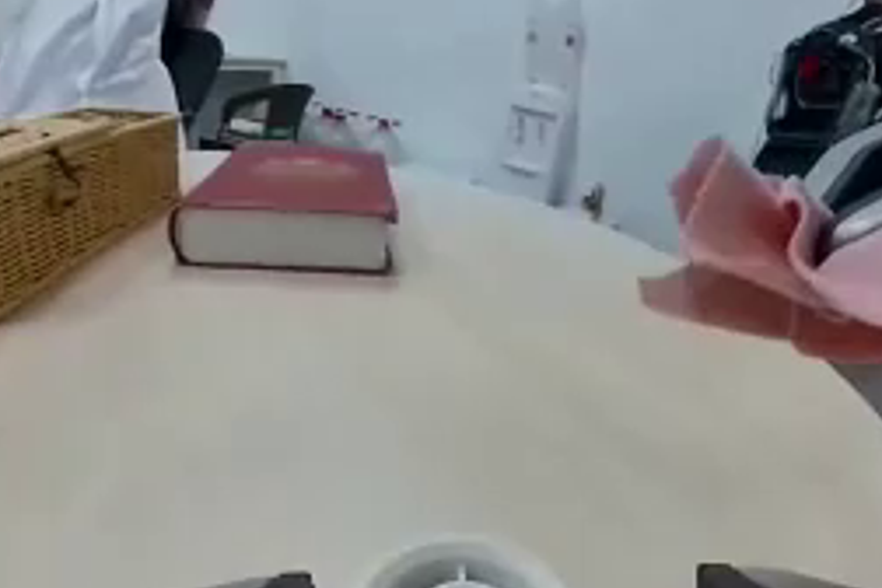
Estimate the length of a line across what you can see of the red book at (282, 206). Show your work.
Physical size ≈ 16.8 cm
Edges: (180, 203), (397, 210)
Size in pixels = sqrt((397 - 180)^2 + (210 - 203)^2) = 217 px
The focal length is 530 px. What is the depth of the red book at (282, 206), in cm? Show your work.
Depth = focal length * physical size / size in pixels = 530 * 16.8 / 217 = 41.0 cm
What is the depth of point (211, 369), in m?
0.276
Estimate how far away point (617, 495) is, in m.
0.250
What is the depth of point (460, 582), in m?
0.141
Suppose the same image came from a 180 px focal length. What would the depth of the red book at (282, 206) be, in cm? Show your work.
Depth = focal length * physical size / size in pixels = 180 * 16.8 / 217 = 13.9 cm
